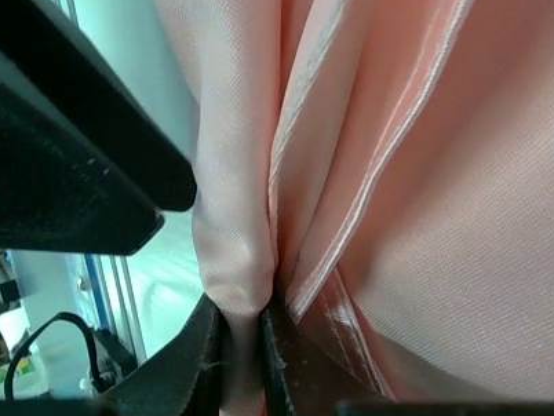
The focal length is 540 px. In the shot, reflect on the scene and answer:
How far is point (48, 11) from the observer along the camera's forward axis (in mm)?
157

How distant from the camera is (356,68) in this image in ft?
0.378

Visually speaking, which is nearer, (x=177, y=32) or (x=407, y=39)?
(x=407, y=39)

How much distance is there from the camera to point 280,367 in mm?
90

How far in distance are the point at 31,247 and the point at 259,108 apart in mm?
59

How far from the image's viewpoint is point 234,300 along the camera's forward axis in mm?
128

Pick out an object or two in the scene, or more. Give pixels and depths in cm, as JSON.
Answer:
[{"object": "napkin", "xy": [473, 174], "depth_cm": 9.5}]

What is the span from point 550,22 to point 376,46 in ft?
0.129

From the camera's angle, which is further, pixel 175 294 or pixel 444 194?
pixel 175 294

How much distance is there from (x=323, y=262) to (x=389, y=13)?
5.7 cm

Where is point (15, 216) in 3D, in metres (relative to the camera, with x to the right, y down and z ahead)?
(-0.056, 0.002, 0.111)

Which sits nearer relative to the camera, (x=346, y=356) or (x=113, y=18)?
(x=346, y=356)

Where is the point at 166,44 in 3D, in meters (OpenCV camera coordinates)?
(-0.036, -0.053, 0.175)

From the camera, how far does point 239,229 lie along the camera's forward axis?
0.127 meters

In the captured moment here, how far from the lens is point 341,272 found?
131 millimetres

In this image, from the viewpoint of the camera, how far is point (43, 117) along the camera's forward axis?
4.13 inches

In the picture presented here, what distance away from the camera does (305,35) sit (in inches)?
4.56

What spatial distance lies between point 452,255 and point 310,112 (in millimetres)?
43
